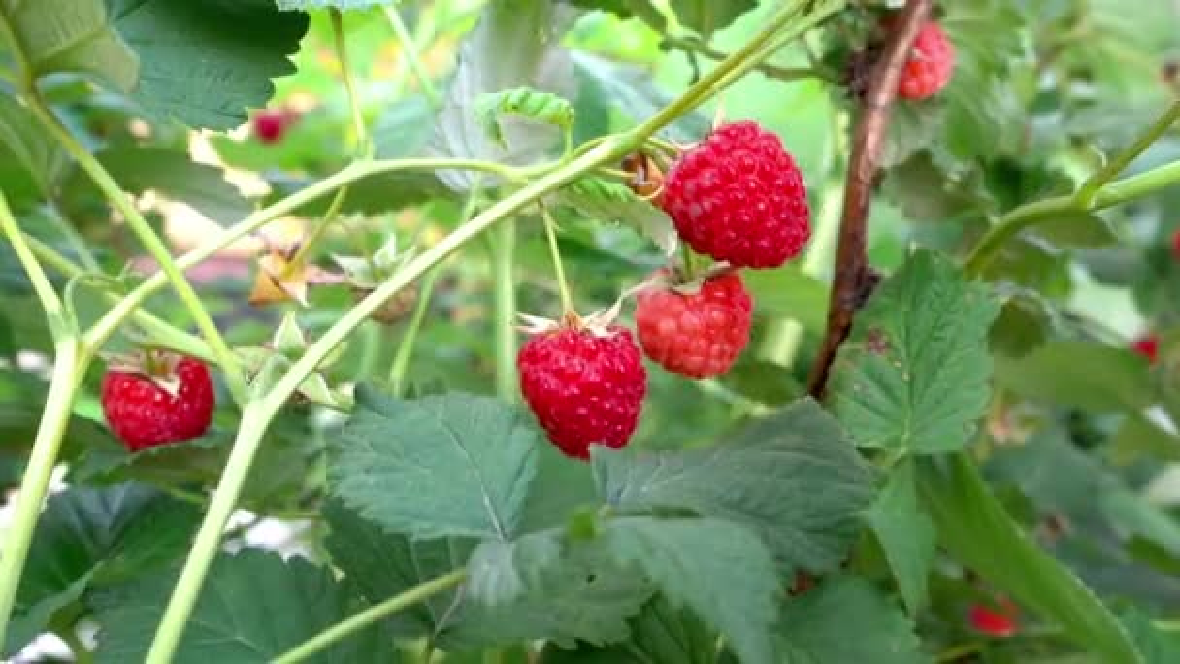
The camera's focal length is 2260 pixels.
Input: How far into the scene is the raspberry at 740,199, counting from the camera? Give it in inches. A rough figure will do. Reply in plain English.
Output: 13 in from the camera.
Input: Tell me the distance from the camera to the thorny stem at 146,241. Give it in inches. A rough figure will do. Reply in plain English.
Output: Looks like 13 in.
Input: For this image, determine the depth of the green stem at 274,214. Give it in inches. A rough figure will do. Reply in plain English.
Output: It's 13 in away.
Input: How much distance separates the camera from the green leaf at 757,484? Give it in inches. A rough figure will do. Reply in plain English.
Output: Somewhere near 13 in.
Input: Give me the range from the camera to the berry stem at 557,263. Give it in inches. A rough figure will do. Reply in plain English.
Output: Around 14 in.
Input: does the spot at pixel 724,204 sit further than 7.1 in away from the lens
Yes or no?
Output: Yes.
Input: What's the straight distance from the green stem at 274,214 over to the green leaf at 757,484? Give it in inches. A rough figure will do. Reply in plain English.
Output: About 3 in apart.
